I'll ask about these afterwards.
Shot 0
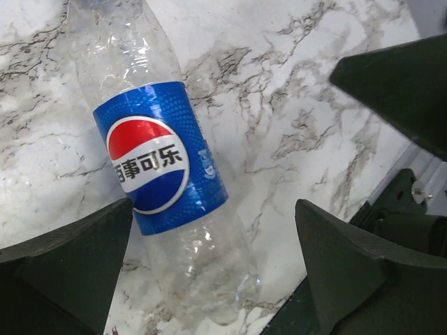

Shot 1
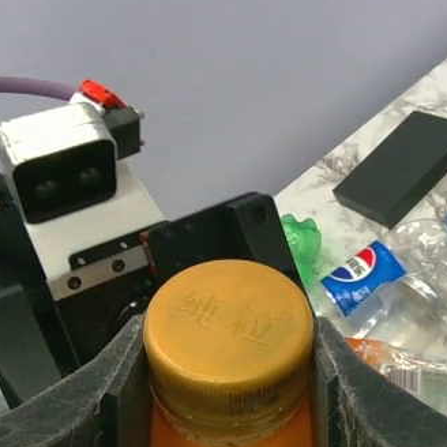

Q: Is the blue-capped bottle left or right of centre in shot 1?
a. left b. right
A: b.
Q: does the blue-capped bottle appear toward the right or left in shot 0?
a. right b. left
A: b.
